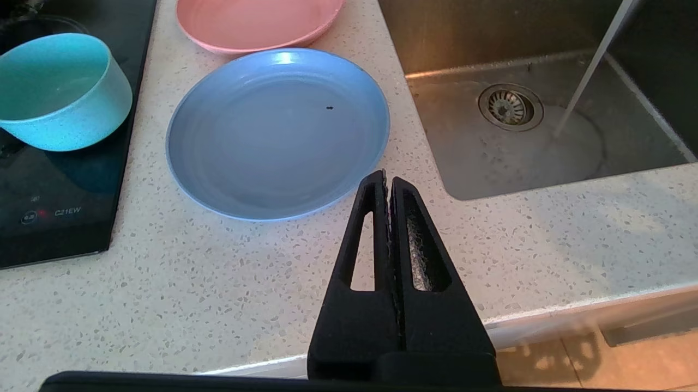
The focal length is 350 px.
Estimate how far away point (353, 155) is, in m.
0.33
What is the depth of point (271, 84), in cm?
36.9
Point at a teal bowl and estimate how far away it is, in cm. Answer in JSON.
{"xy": [60, 90], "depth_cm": 36.0}
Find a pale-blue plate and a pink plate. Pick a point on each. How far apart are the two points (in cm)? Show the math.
Pale-blue plate: pixel (278, 134), depth ~ 34.5 cm
Pink plate: pixel (257, 22), depth ~ 43.7 cm
Offset in the image plane ~ 16.5 cm
Depth offset = 43.7 - 34.5 = 9.2 cm
Straight-line distance = sqrt(offset in the image plane**2 + depth offset**2) = sqrt(16.5**2 + 9.2**2) = 18.9 cm
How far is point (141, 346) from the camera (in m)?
0.26
